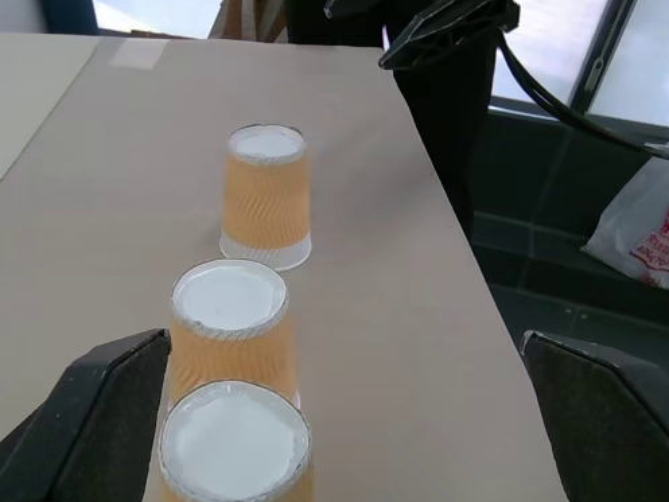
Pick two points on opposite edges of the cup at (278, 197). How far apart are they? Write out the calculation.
Physical size ≈ 5.8 cm
Edges: (225, 197), (310, 197)
Apparent size = 310 − 225 = 85 px
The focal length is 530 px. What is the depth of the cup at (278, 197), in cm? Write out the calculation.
Depth = focal length × physical size ÷ apparent size = 530 × 5.8 ÷ 85 = 36.2 cm
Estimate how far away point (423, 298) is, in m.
0.37
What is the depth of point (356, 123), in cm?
57.1
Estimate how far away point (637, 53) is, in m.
1.12
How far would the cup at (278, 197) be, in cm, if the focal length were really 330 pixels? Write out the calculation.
Depth = focal length × physical size ÷ apparent size = 330 × 5.8 ÷ 85 = 22.5 cm
